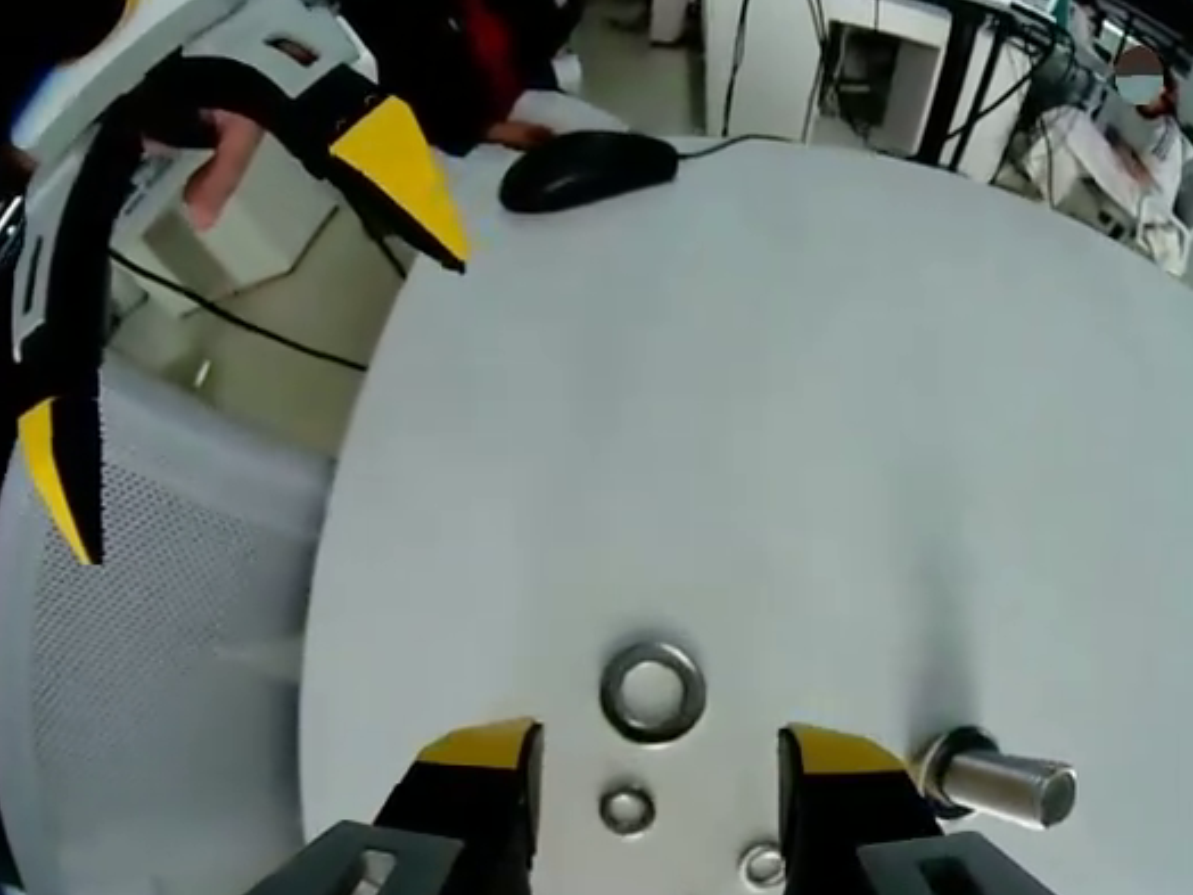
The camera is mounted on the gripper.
Am I right that the washer at 634,659 is wider than 22 millimeters?
Answer:
yep
